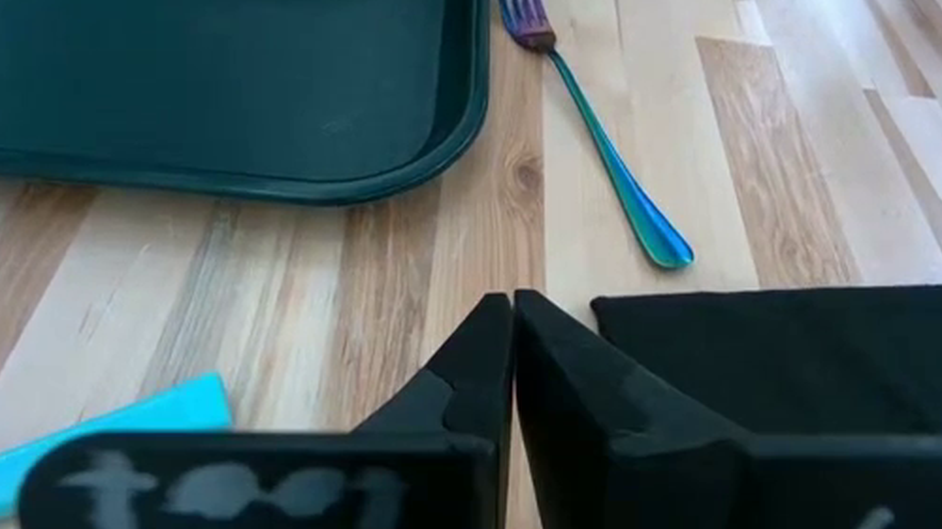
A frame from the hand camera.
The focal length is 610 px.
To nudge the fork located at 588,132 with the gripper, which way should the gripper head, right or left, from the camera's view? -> right
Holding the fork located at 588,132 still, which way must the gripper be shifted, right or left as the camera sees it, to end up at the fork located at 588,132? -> right
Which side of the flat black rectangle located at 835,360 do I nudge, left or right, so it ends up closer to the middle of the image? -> right
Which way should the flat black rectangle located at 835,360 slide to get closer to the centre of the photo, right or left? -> left
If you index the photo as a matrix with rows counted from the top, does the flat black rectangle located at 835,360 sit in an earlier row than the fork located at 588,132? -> no
